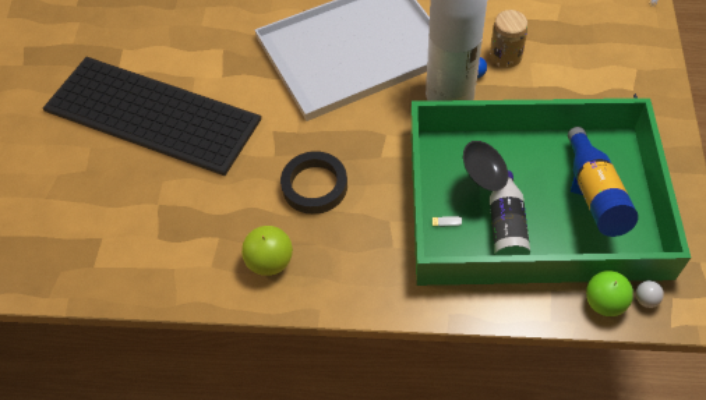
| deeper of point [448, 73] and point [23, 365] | Point [23, 365]. |
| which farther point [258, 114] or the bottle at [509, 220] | Point [258, 114]. |
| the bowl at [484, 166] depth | 1.21 m. |
